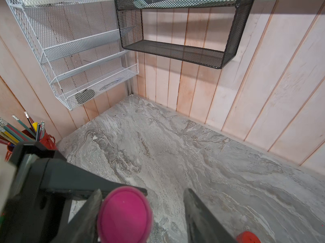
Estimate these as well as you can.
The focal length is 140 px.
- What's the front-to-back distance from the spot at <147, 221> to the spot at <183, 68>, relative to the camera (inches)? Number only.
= 17.8
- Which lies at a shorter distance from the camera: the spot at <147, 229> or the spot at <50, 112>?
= spot at <147, 229>
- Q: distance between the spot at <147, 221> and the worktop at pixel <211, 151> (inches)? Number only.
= 16.8
